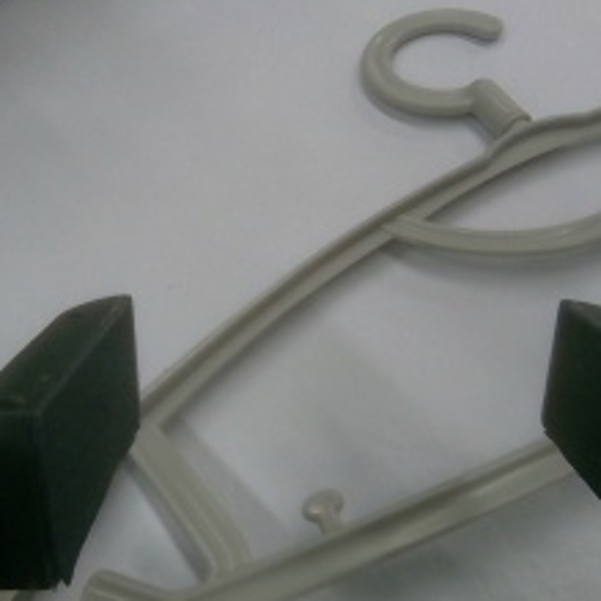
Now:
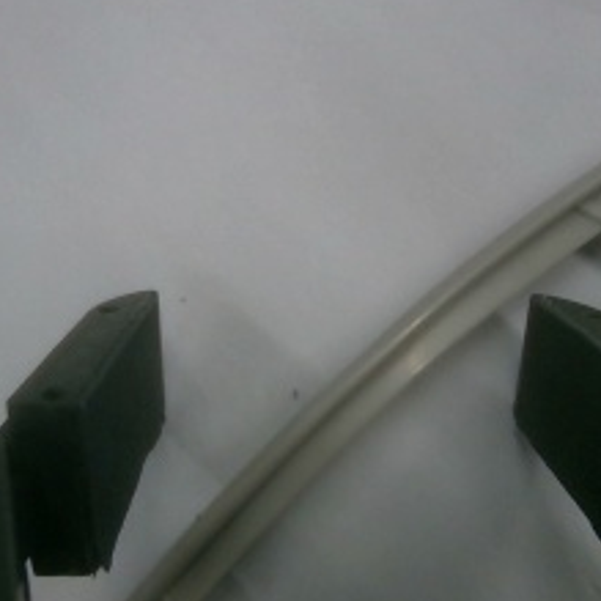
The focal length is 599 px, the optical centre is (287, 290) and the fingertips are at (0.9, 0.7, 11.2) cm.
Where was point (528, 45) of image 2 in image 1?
[361, 151]
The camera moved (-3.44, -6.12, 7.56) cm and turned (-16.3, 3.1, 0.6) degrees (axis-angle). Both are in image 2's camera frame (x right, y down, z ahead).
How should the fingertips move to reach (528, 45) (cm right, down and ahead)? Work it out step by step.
Same point in image 1: (361, 151)
Lens distortion: small
Without the rotation = (361, 151) rotated by (16.3, -3.1, -0.6) degrees = (332, -46)
Parallax in x = 332 - 528 = -196 px
Pixels from centre = 332 - 287 = 45 px
Depth = (focal length * move right - pixels from centre * move ahead) / parallax = (599 * (-3.44) - 45 * 7.56) / (-196) = (-2060.56 - 340.2) / (-196) = -2400.76 / (-196) = 12.2 cm
Right of the camera = (x - centre x) * depth / focal length = (528 - 287) * 12.2 / 599 = 4.9 cm
Down from the camera = (y - centre y) * depth / focal length = (45 - 290) * 12.2 / 599 = -5.0 cm
From the fingertips = (right, down, depth) - fingertips = (4.9, -5.0, 12.2) - (0.9, 0.7, 11.2) = (4.0, -5.7, 1.0) cm
Between the fingers? no
